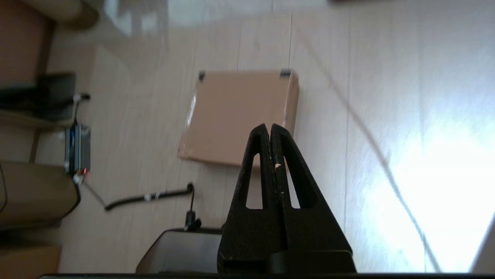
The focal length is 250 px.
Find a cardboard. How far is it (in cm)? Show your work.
Pixel: (241, 99)
Edge pixels: (233, 165), (244, 71)
Span in the image = √((244 - 233)² + (165 - 71)²) = 95 px
Real span ≈ 30.7 cm
Depth = focal length × real span / span in the image = 250 × 30.7 / 95 = 80.8 cm
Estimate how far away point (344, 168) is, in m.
0.782
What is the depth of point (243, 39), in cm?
99.7
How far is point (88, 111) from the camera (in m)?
1.268
